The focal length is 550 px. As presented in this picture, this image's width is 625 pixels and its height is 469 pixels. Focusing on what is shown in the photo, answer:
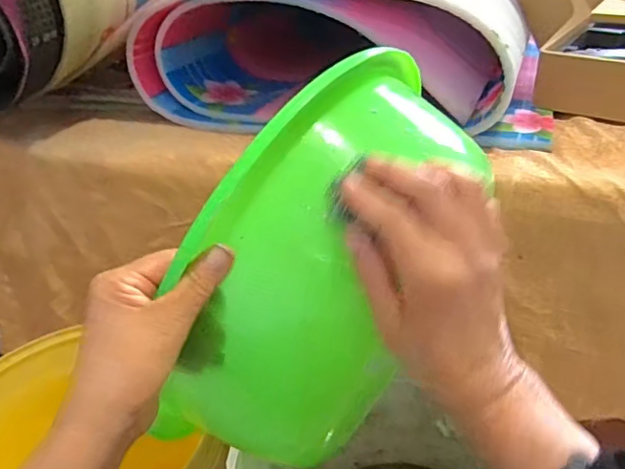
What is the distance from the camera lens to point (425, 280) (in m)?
0.29

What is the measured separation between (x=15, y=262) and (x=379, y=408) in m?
0.68

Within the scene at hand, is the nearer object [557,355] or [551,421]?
[551,421]

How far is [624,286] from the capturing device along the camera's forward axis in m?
0.65

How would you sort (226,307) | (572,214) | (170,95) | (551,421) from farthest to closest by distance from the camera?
1. (170,95)
2. (572,214)
3. (226,307)
4. (551,421)

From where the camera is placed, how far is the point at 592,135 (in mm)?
718

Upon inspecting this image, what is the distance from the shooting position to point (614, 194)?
1.973 feet

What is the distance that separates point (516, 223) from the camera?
646 mm

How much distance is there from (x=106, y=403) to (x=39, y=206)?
28.47 inches

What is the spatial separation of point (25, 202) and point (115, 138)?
0.21 m

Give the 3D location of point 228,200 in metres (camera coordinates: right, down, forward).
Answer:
(-0.050, -0.021, 0.331)

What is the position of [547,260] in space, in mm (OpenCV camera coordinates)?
(284, 29, 664)

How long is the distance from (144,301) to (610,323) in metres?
0.58

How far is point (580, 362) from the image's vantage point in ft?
2.33

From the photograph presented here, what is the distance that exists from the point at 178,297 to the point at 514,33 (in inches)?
23.50

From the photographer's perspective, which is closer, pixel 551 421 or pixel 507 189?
pixel 551 421

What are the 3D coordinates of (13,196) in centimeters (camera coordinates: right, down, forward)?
(-49.6, -6.7, 93.7)

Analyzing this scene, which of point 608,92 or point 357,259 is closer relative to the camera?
point 357,259

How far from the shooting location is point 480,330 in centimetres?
29.2

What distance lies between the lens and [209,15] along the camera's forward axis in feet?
3.18

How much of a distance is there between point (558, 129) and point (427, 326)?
0.57m

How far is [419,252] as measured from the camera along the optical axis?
286 mm

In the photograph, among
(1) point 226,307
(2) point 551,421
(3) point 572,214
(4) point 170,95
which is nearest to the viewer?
(2) point 551,421
